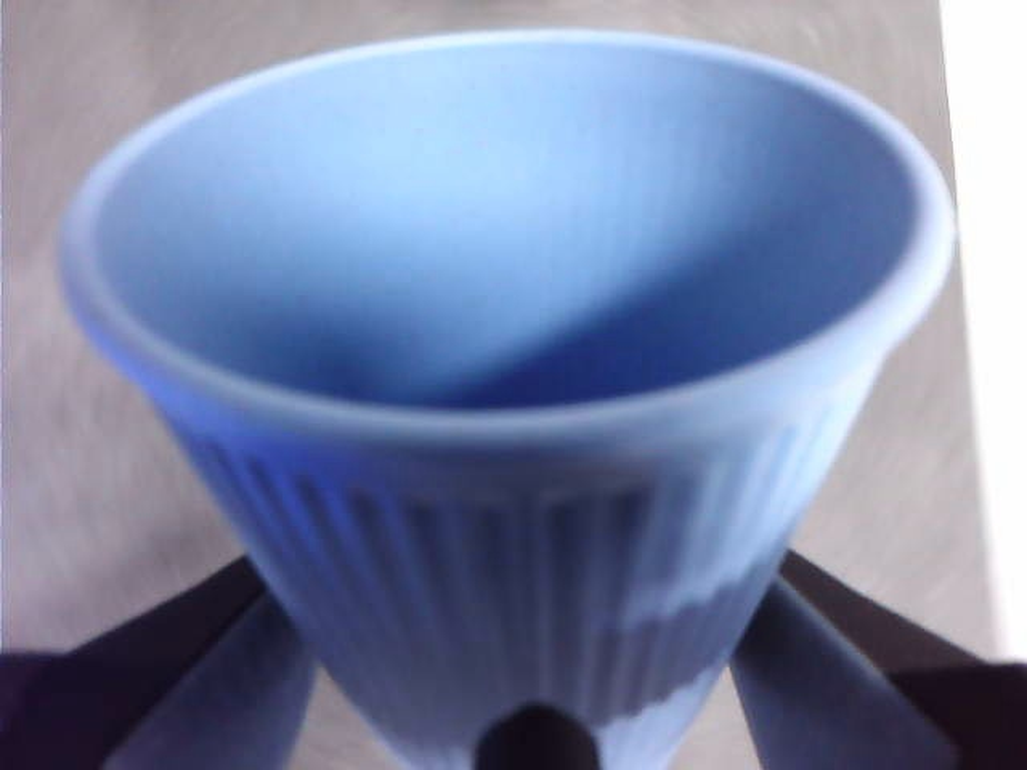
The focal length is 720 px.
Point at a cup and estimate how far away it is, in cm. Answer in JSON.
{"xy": [511, 324], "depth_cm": 12.3}
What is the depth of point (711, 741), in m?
0.054
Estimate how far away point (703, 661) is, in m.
0.083
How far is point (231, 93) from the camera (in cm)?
9.0
